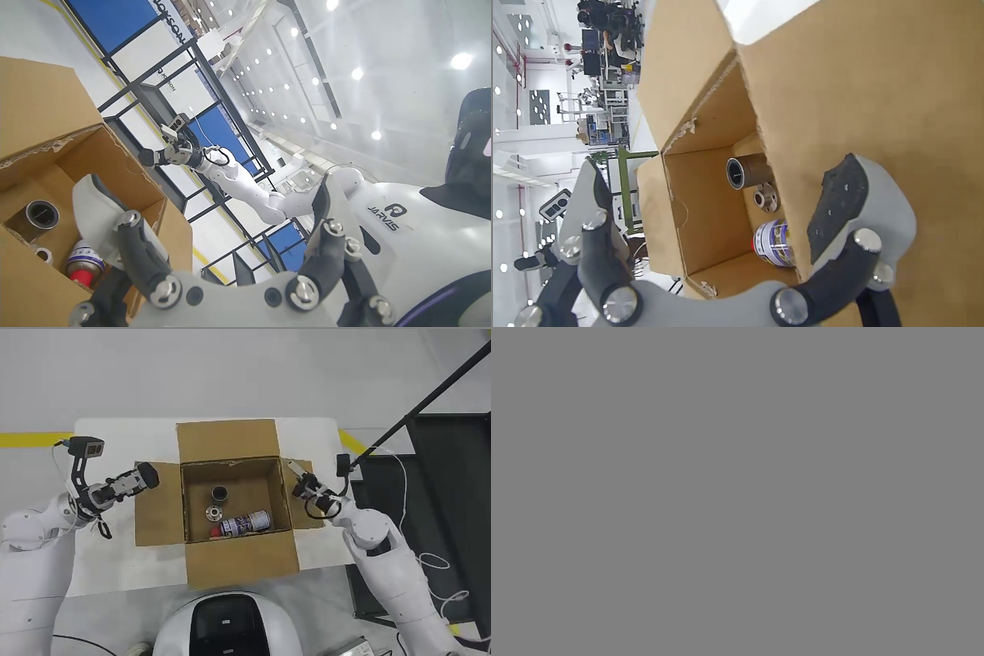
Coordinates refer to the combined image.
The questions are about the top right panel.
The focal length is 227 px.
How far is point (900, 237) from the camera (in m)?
0.068
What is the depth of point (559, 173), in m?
6.101
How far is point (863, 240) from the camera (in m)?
0.065
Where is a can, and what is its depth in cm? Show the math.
Location: (773, 241)
Edges: (767, 223), (775, 265)
Size in pixels = sqrt((775 - 767)**2 + (265 - 223)**2) = 43 px
True size ~ 5.8 cm
Depth = focal length * true size / size in pixels = 227 * 5.8 / 43 = 30.6 cm
